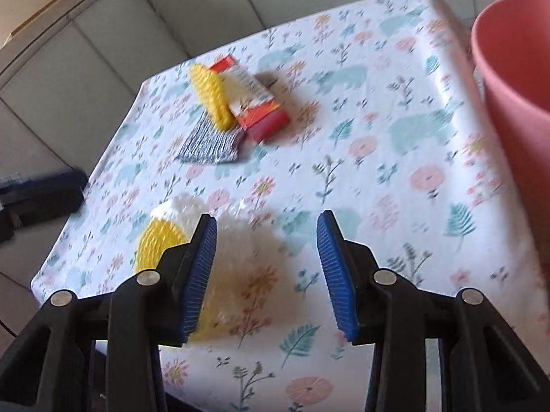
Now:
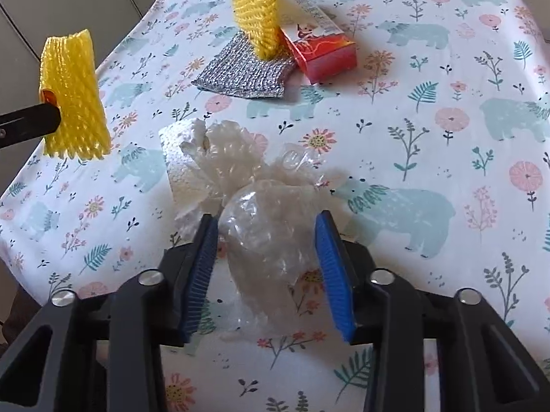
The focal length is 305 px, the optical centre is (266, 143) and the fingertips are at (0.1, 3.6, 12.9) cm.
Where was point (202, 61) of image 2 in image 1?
[182, 139]
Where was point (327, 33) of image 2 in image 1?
[261, 102]
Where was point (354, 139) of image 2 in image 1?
[287, 180]
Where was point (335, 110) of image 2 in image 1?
[275, 160]
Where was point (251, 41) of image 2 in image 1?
[212, 117]
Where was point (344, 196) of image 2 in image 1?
[280, 224]
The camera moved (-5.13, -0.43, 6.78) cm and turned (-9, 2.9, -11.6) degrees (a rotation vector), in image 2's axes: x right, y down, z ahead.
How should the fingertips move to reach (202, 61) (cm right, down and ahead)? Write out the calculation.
In image 1: (182, 139)
Lens distortion: small
Without the rotation = (182, 139) rotated by (9, -2.9, 11.6) degrees = (171, 71)
Disparity in x = 171 - 202 = -31 px
Pixels from centre = 171 - 266 = -95 px
Depth = (focal length * move right - pixels from centre * move ahead) / disparity = (305 * (-5.13) - (-95) * 6.78) / (-31) = (-1564.65 - (-644.1)) / (-31) = -920.55 / (-31) = 29.7 cm
Right of the camera ≈ -6.4 cm
Down from the camera ≈ -8.3 cm
Offset = (right, down, depth) - fingertips = (-6.4, -8.3, 29.7) - (0.1, 3.6, 12.9) = (-6.5, -11.9, 16.8) cm
Between the fingers? no
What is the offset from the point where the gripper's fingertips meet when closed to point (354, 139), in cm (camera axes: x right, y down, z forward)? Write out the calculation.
In image 1: (287, 180)
Lens distortion: small
Without the rotation = (287, 180) rotated by (9, -2.9, 11.6) degrees = (269, 134)
Disparity in x = 269 - 354 = -85 px
Pixels from centre = 269 - 266 = 3 px
Depth = (focal length * move right - pixels from centre * move ahead) / disparity = (305 * (-5.13) - 3 * 6.78) / (-85) = (-1564.65 - 20.34) / (-85) = -1584.99 / (-85) = 18.6 cm
Right of the camera = (x - centre x) * depth / focal length = (354 - 266) * 18.6 / 305 = 5.4 cm
Down from the camera = (y - centre y) * depth / focal length = (139 - 143) * 18.6 / 305 = -0.2 cm
Offset = (right, down, depth) - fingertips = (5.4, -0.2, 18.6) - (0.1, 3.6, 12.9) = (5.3, -3.8, 5.7) cm
Between the fingers? no
